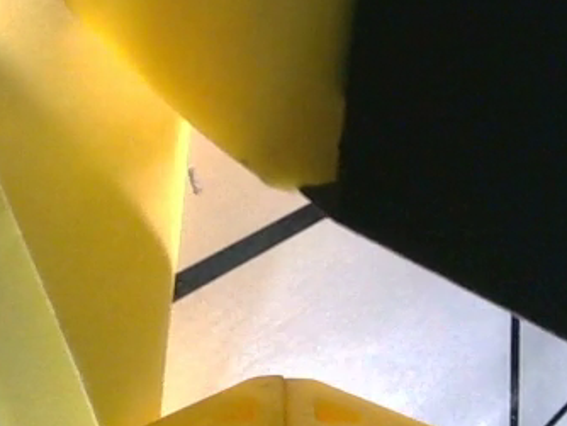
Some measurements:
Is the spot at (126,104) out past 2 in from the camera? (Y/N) Y
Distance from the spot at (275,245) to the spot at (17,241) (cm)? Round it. It's about 4 cm.
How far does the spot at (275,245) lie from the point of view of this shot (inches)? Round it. It's 4 in away.
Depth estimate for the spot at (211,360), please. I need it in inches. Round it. Roughly 4 in from the viewpoint.
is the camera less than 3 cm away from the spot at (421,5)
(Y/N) N
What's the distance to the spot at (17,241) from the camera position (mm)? I'd say 72 mm.
